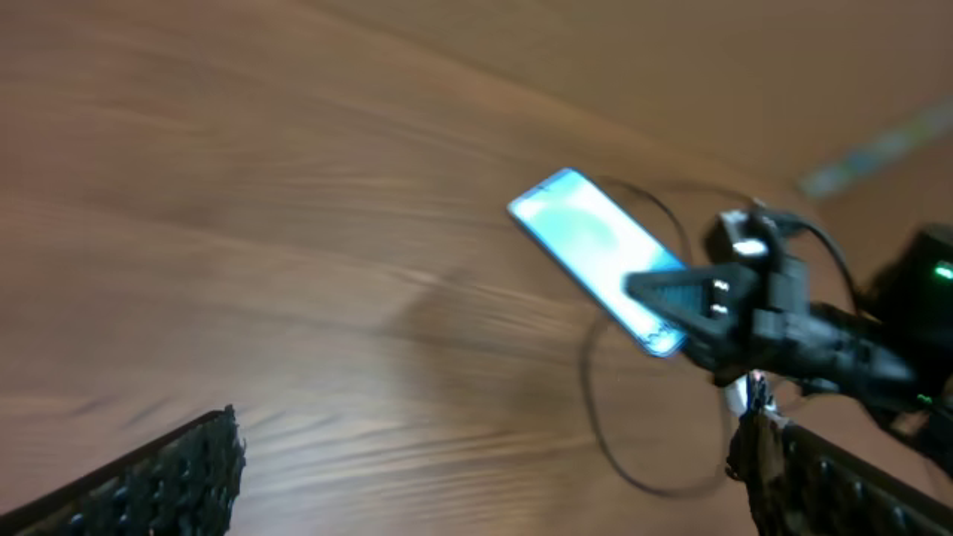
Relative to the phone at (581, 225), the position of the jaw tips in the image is lower.
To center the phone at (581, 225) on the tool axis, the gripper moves 7.9 cm to the right and 6.1 cm down.
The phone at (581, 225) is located 29.4 cm from the end effector's fingertips.
